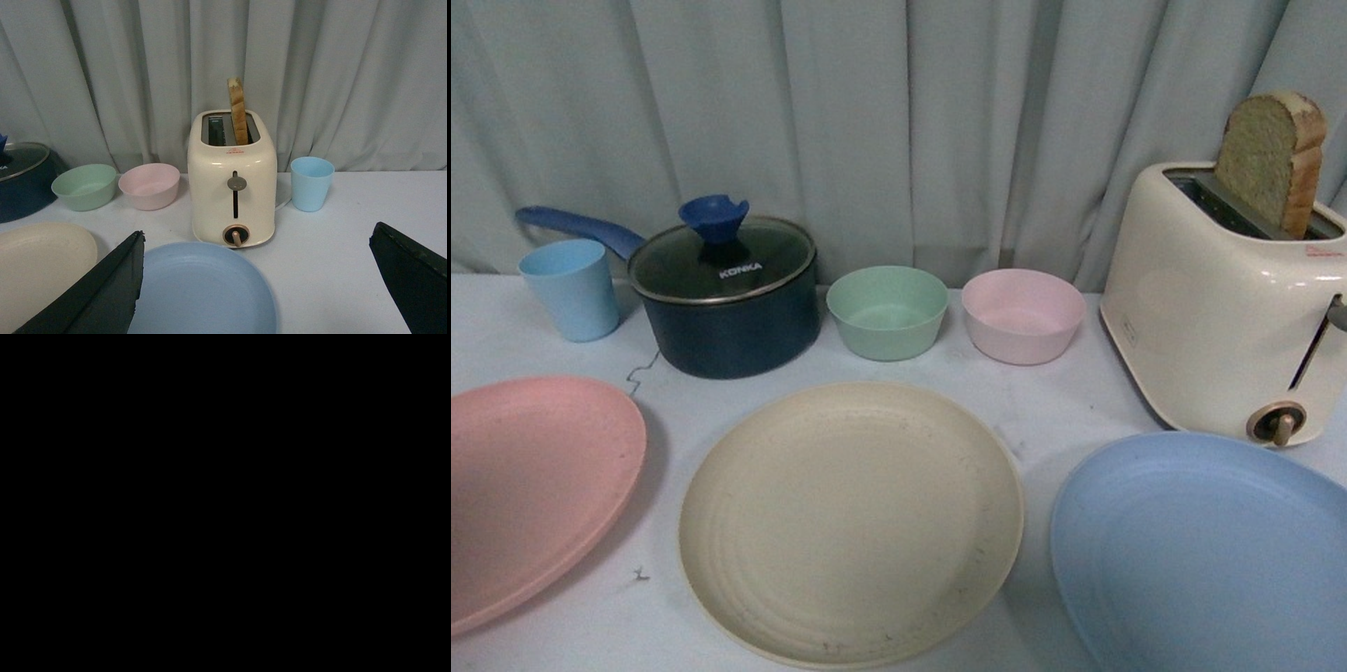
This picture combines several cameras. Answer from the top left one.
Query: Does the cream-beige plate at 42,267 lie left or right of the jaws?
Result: Hmm, left.
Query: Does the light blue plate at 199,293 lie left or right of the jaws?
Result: Hmm, left.
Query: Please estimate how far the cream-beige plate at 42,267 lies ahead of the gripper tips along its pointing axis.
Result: 20.4 centimeters in the pointing direction.
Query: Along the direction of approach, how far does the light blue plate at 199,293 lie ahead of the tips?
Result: Around 15.8 centimeters forward.
